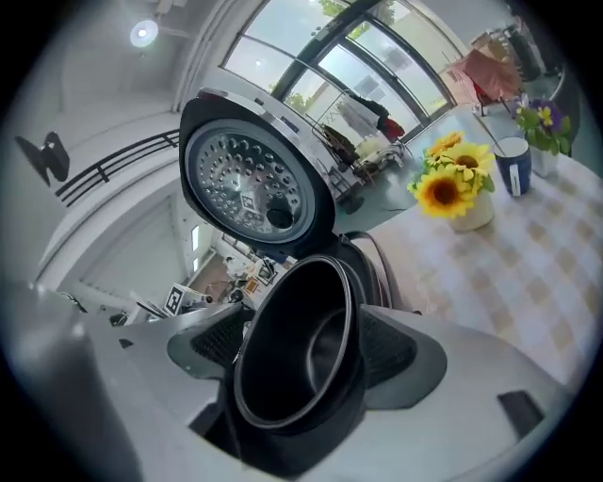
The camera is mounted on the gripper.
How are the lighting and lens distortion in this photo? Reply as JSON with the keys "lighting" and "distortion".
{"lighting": "bright, with daylight from large windows and a ceiling light on", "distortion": "strong fisheye curve with dark corners"}
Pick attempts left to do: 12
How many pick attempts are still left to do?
There are 12 pick attempts left to do.
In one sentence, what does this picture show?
It shows an open rice cooker seen from a gripper-mounted camera, beside a checkered tablecloth with flowers and a mug in a bright, high-ceilinged room.
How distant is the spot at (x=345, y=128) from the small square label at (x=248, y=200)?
approximately 2.99 meters
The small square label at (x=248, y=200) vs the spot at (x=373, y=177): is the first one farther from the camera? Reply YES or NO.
NO
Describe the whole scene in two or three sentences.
A wide, round fisheye view shows a rice cooker with its lid open and a dark, empty-looking inner pot, with grey gripper parts in the foreground. To the right is a table with a checkered cloth, holding yellow sunflowers in a white pot, a blue mug and another potted plant with purple flowers. Behind them is a bright room with tall windows, a rack of clothes and a black railing.
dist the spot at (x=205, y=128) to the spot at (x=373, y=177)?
approximately 2.82 meters
